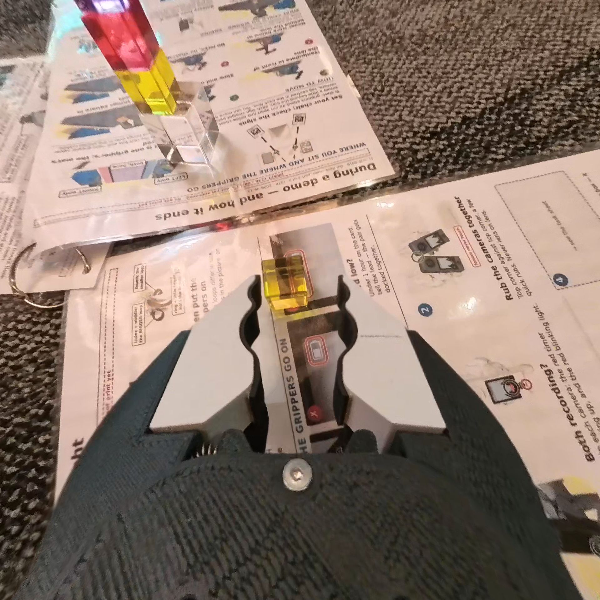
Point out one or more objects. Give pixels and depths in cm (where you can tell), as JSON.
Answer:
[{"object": "glossy laminated sheet", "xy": [455, 325], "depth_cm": 15.4}, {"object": "small see-through yellow cube", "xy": [285, 285]}]

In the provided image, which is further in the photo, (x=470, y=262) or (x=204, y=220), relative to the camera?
(x=204, y=220)

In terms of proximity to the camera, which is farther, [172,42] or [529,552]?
[172,42]

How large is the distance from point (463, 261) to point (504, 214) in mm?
50

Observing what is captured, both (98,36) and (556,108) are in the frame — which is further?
(556,108)

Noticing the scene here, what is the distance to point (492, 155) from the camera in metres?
0.195

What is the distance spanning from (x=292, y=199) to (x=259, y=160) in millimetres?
50

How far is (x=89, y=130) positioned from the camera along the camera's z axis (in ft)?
0.765

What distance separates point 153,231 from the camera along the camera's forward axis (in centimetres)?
18.7

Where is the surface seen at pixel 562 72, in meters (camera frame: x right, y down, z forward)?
(0.228, -0.198, 0.219)

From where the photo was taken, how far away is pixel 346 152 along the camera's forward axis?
0.674ft

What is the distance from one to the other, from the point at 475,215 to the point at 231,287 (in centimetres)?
17.8

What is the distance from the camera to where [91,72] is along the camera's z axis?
26.3 cm

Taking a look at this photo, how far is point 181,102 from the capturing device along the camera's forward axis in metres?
0.178

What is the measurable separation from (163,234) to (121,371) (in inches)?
3.92

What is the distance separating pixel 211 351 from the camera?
0.084 metres

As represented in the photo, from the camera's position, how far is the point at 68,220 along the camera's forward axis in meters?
0.188

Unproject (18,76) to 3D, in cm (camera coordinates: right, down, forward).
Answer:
(-30.0, -23.8, 26.8)
